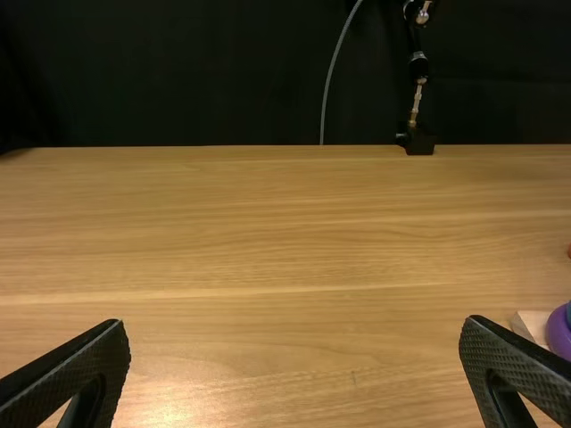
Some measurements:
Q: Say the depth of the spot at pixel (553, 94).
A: 71.3 cm
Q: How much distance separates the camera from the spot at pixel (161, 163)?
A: 53.1 cm
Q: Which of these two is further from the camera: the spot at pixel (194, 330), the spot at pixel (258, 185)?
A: the spot at pixel (258, 185)
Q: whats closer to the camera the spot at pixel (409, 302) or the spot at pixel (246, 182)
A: the spot at pixel (409, 302)
